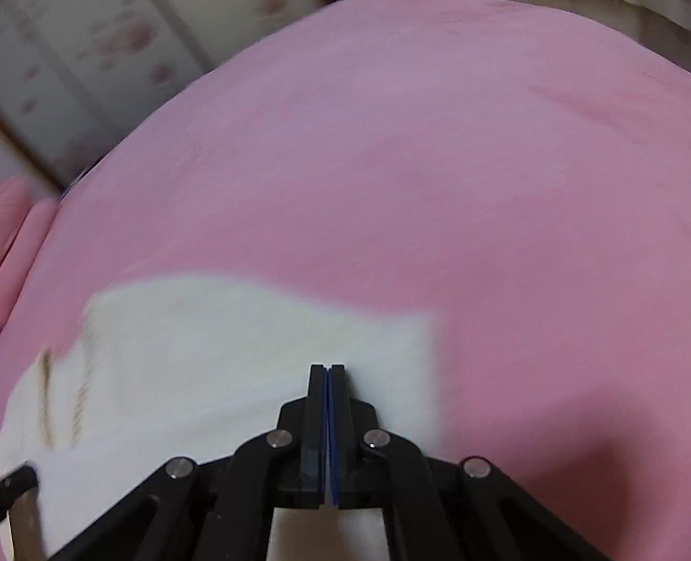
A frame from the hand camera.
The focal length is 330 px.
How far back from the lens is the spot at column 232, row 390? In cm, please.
12.9 centimeters.

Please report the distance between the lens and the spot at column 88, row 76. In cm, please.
111.6 centimeters.

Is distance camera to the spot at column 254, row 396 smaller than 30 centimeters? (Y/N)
Y.

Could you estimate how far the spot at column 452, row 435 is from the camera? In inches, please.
3.6 inches.

